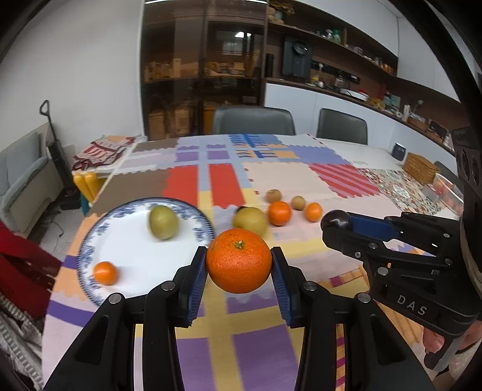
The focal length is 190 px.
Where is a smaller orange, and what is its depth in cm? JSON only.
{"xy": [278, 210], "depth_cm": 27.6}
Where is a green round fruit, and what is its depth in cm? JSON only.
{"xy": [163, 220], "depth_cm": 22.8}
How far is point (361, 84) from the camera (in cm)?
136.8
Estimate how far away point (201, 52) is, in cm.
86.4
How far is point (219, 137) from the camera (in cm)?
63.5
